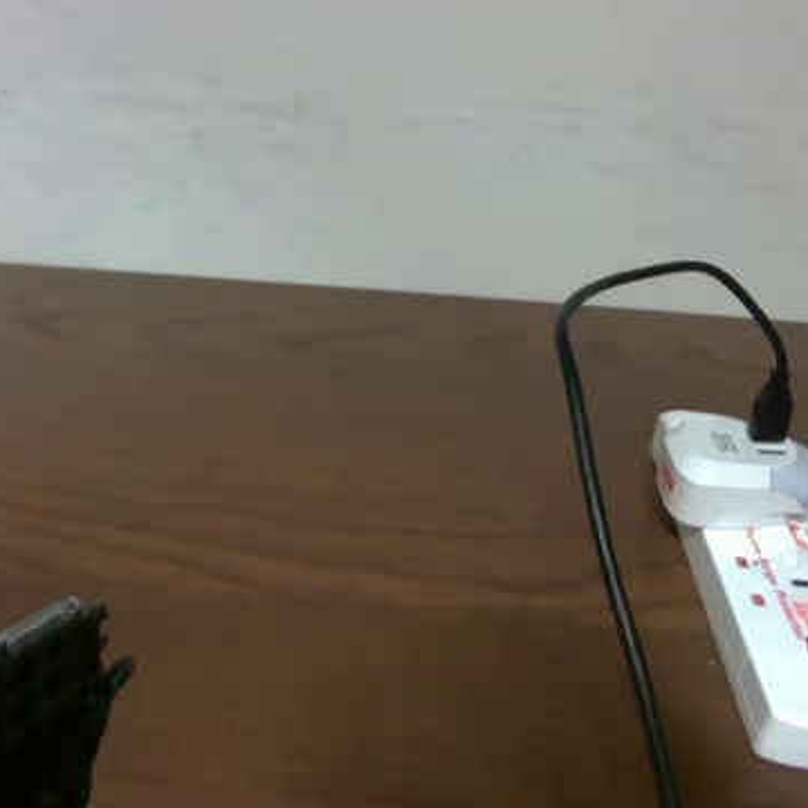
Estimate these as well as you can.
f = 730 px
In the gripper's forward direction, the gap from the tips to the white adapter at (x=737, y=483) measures 8.4 in.
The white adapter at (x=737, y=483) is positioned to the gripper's right.
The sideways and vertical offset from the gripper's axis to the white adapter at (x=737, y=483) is 5.1 in to the right and 3.9 in down.
